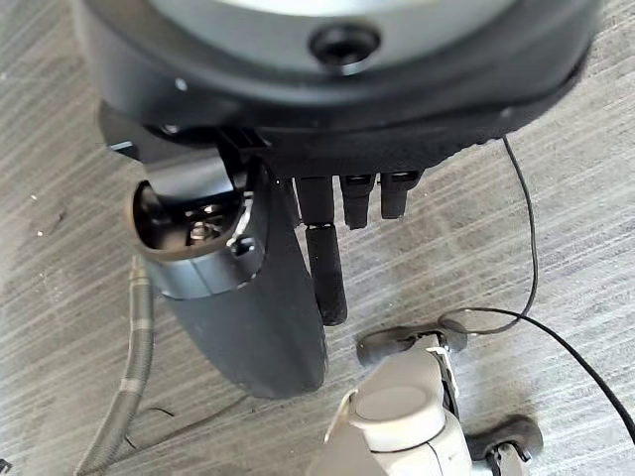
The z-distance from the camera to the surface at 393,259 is twenty-three inches.
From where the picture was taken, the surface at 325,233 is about six inches away.
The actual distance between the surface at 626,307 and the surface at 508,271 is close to seven inches.
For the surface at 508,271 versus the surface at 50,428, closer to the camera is the surface at 508,271.
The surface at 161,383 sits twenty-seven inches from the camera.
